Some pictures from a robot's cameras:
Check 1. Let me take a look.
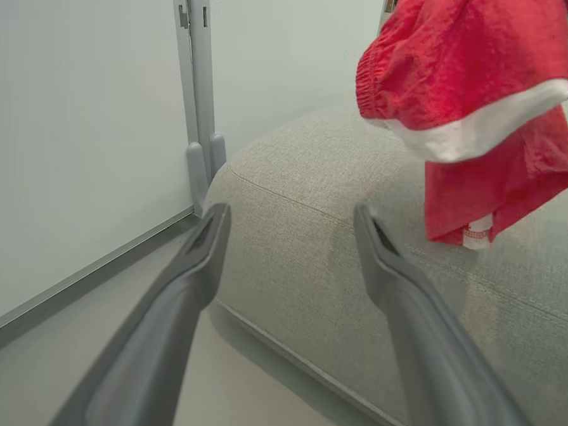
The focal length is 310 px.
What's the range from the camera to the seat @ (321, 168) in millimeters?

Approx. 377 millimetres

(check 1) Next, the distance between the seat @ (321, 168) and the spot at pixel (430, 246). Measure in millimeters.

Approx. 150 millimetres

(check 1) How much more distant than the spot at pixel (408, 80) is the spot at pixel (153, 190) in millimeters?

Approx. 443 millimetres

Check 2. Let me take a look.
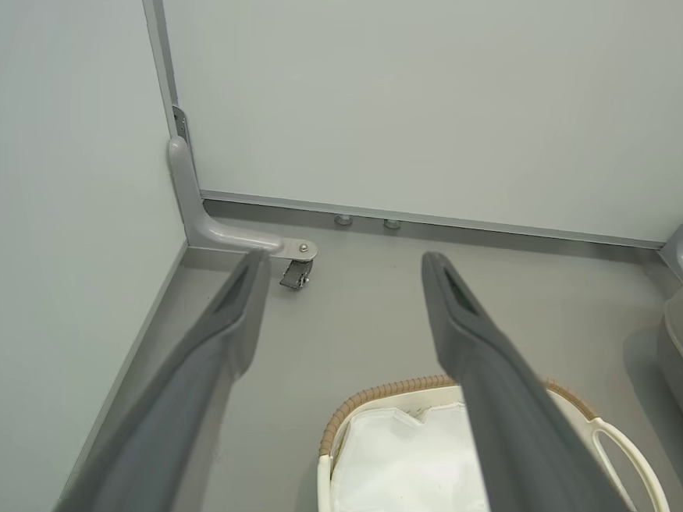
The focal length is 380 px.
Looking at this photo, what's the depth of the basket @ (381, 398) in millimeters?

Approx. 396 millimetres

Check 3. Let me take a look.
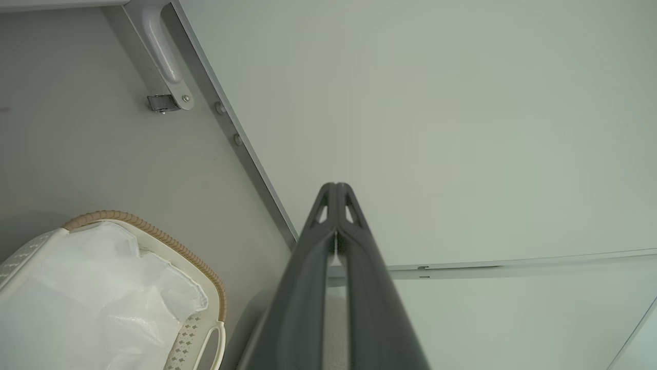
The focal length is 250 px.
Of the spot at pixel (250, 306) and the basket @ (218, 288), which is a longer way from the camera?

The spot at pixel (250, 306)

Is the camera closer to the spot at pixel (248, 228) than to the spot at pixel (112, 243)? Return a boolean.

False

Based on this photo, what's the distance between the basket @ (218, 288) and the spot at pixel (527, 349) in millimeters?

Approx. 1310 millimetres

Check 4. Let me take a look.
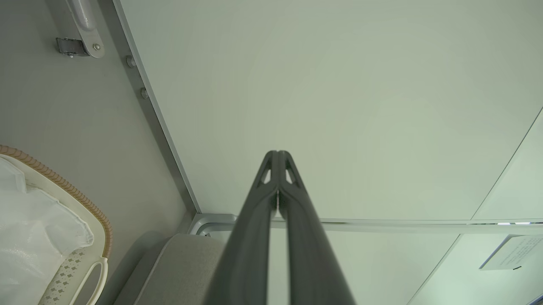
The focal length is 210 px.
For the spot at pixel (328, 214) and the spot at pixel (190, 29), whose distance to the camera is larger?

The spot at pixel (328, 214)

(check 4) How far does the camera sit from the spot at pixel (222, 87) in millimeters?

Approx. 584 millimetres

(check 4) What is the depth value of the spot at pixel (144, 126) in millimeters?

Approx. 685 millimetres

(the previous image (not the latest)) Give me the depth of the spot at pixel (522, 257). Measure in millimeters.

Approx. 741 millimetres

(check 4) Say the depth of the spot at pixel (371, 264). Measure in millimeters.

Approx. 938 millimetres

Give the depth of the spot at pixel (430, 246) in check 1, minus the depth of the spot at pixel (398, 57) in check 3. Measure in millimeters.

-209 millimetres

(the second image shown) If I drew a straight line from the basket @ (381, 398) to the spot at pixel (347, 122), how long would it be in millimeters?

Approx. 412 millimetres

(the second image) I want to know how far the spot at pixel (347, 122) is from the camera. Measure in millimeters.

Approx. 596 millimetres

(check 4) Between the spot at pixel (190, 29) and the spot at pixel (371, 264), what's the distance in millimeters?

Approx. 1149 millimetres

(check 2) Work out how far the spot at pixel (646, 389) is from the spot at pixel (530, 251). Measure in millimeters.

Approx. 313 millimetres

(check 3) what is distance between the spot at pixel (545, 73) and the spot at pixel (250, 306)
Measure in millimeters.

Approx. 891 millimetres

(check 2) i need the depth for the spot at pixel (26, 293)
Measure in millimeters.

Approx. 279 millimetres

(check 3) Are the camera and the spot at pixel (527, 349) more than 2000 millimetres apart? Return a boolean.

False

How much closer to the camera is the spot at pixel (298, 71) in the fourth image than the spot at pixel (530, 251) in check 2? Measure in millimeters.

268 millimetres

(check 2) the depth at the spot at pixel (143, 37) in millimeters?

Approx. 395 millimetres

